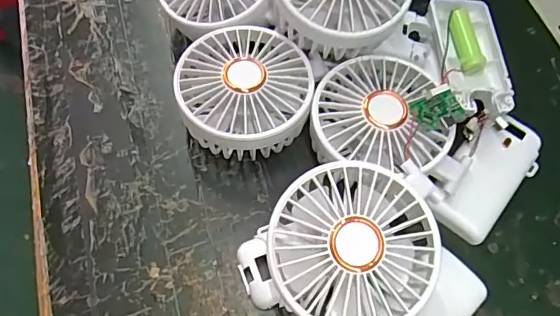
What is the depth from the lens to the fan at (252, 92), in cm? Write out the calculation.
Opposite edges: (173, 91), (314, 91)
Actual size across the view: about 9.3 cm
Size in the image = 314 - 173 = 141 px
Focal length: about 480 px
Depth = focal length * actual size / size in the image = 480 * 9.3 / 141 = 31.7 cm
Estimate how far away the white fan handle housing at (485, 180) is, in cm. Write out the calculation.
Opposite edges: (527, 126), (450, 230)
Actual size across the view: about 8.4 cm
Size in the image = sqrt((527 - 450)^2 + (230 - 126)^2) = 129 px
Depth = focal length * actual size / size in the image = 480 * 8.4 / 129 = 31.3 cm
